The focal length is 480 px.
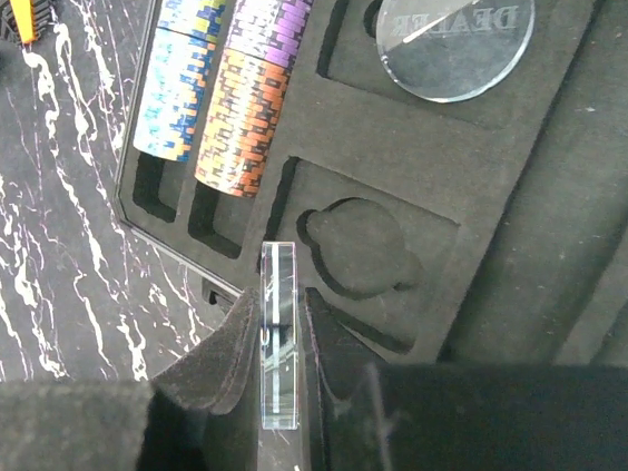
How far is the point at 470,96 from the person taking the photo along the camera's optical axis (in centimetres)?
20.7

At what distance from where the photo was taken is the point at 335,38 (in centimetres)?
23.3

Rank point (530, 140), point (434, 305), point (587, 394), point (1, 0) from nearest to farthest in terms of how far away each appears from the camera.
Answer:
point (587, 394)
point (530, 140)
point (434, 305)
point (1, 0)

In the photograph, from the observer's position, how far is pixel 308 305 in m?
0.127

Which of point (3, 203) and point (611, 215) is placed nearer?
point (611, 215)

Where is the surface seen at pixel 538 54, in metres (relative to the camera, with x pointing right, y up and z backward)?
(0.084, 0.068, -0.185)

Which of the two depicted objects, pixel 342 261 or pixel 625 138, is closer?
pixel 625 138

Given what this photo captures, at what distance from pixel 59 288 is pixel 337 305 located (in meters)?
0.312

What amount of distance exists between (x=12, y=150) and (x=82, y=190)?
111mm

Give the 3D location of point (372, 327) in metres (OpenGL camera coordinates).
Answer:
(0.029, -0.046, -0.242)

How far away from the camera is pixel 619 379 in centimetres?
3.5

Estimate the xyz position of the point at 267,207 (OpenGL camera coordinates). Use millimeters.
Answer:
(-24, 14, -251)

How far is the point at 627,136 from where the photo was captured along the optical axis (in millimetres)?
193

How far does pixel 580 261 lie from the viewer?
8.07 inches

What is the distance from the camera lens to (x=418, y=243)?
0.745 feet

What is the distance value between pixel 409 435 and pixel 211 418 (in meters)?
0.023

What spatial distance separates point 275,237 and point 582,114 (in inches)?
6.03

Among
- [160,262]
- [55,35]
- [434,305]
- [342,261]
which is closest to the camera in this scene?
[434,305]

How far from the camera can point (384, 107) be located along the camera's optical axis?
0.215m

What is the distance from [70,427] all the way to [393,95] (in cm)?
21.4

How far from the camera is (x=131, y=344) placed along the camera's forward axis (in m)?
0.396

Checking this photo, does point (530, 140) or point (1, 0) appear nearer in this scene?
point (530, 140)

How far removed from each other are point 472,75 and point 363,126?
0.050 meters
